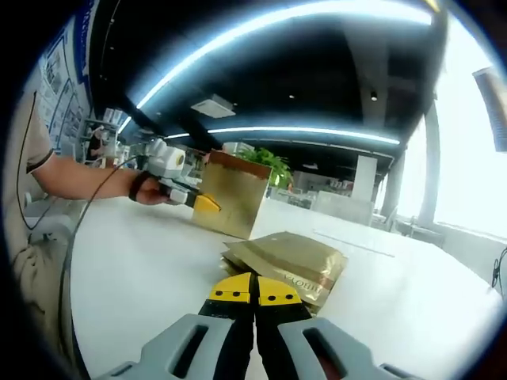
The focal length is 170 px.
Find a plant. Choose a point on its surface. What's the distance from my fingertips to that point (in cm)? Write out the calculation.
Where the fingertips would meet: at (274, 263), depth ≈ 12.8 cm
Plant: at (280, 177), depth ≈ 95.0 cm
Ahead = object depth − fingertip depth = 95.0 − 12.8 = 82.2 cm
Right of the fingertips ≈ 10.4 cm
Down from the fingertips ≈ -15.3 cm
Straight-line distance = √(ahead² + right² + down²) = √(82.2² + 10.4² + (-15.3)²) = 84.3 cm
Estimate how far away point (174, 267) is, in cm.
16.5
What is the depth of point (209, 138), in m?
5.671
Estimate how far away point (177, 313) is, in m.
0.100
